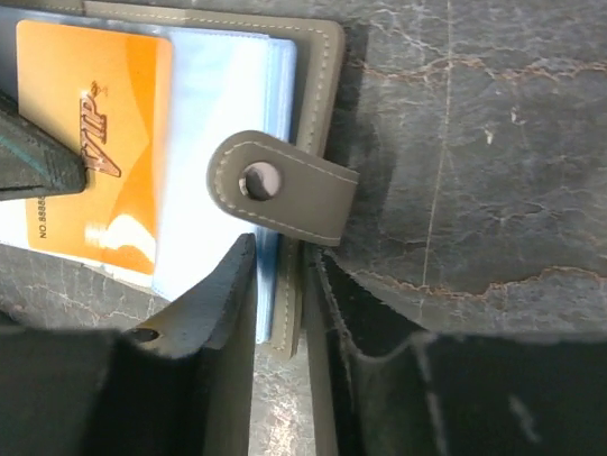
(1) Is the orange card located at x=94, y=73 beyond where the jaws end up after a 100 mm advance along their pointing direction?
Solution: No.
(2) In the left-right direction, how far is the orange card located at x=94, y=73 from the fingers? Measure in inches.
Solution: left by 2.5
